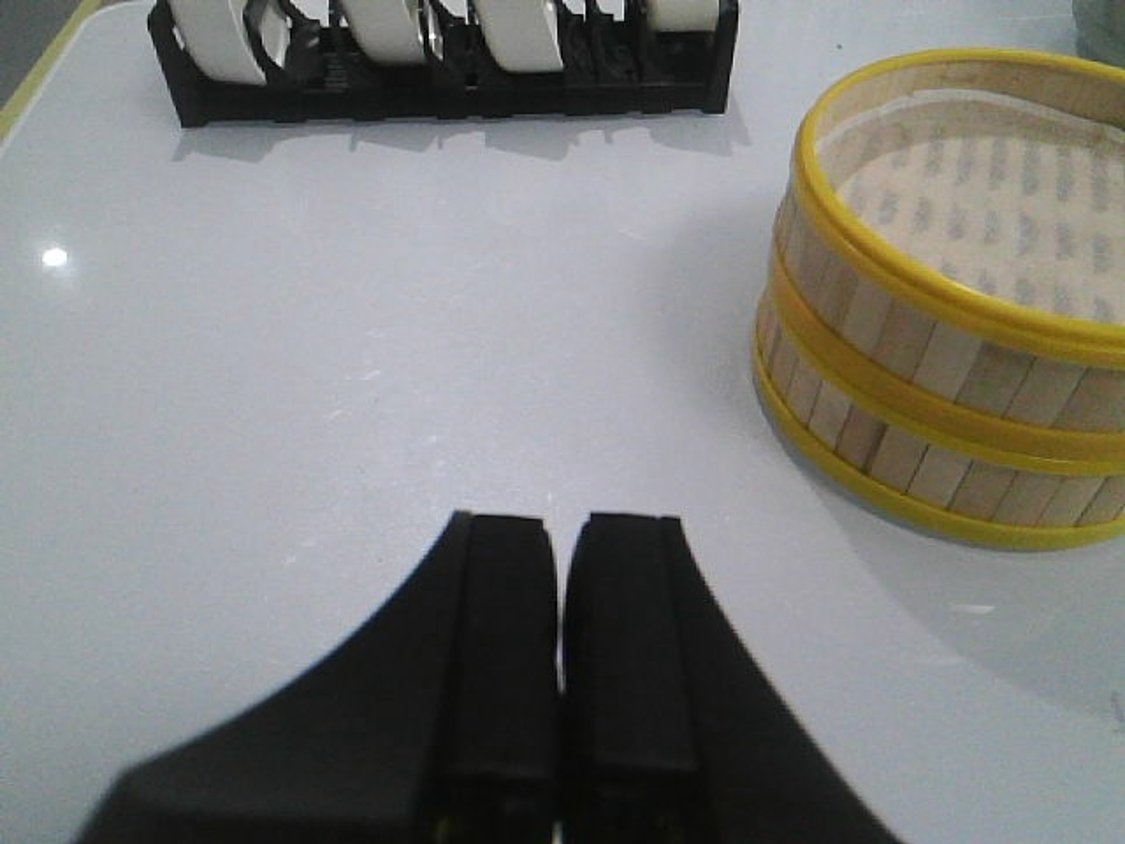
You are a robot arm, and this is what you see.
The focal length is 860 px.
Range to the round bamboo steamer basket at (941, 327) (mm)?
329
